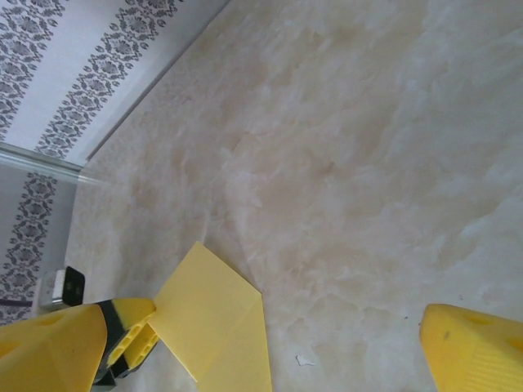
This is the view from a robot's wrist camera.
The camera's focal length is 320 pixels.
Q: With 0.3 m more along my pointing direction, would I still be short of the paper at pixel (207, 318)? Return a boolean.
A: false
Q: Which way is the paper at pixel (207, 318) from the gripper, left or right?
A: left
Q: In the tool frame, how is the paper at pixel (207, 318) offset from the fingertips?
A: 0.052 m left, 0.166 m down, 0.160 m forward
